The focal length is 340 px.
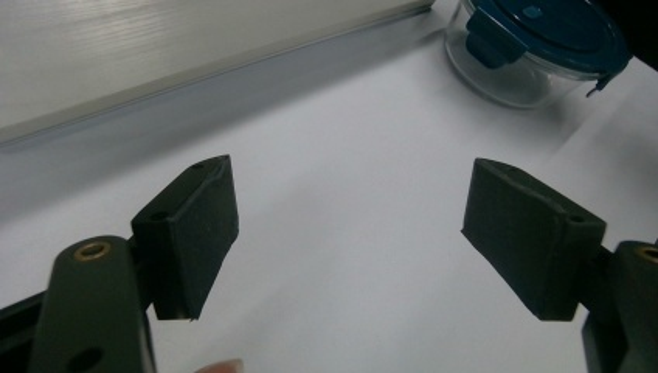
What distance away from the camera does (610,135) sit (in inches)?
13.28

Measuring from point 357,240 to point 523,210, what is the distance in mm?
127

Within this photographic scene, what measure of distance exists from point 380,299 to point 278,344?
61mm

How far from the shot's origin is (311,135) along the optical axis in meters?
0.237

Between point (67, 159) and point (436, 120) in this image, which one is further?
point (436, 120)

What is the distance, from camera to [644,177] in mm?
315

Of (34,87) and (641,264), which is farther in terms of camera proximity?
(34,87)

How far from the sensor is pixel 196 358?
153 mm

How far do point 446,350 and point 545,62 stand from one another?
0.219 m

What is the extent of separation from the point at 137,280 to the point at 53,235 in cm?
13.7

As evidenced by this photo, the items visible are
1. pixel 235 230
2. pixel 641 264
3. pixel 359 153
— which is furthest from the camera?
pixel 359 153

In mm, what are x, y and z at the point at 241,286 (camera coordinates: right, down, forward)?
(-45, 52, 174)

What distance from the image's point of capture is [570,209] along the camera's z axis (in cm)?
7.7

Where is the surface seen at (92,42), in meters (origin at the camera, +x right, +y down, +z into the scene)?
(-0.150, -0.091, 0.211)

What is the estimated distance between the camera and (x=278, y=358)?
161mm

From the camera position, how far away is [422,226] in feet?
0.731

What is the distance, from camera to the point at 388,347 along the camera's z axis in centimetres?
17.7

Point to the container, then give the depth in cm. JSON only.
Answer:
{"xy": [536, 47], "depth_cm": 24.6}
